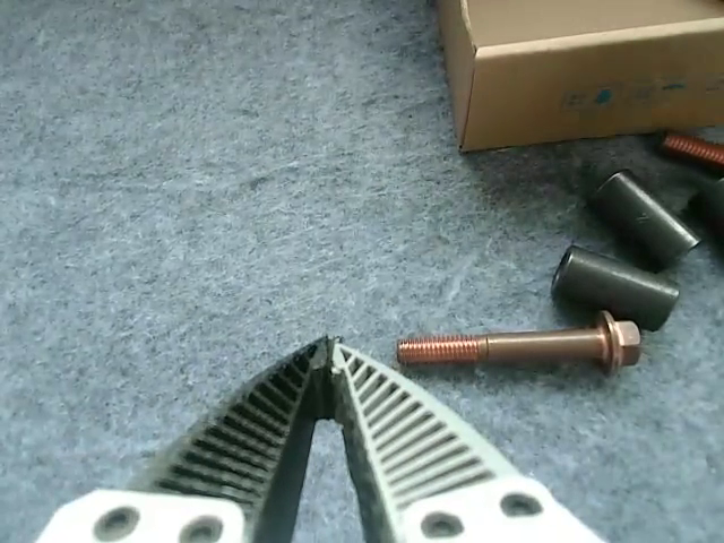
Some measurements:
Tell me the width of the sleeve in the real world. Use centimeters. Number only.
1.7

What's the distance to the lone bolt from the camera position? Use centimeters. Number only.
16.3

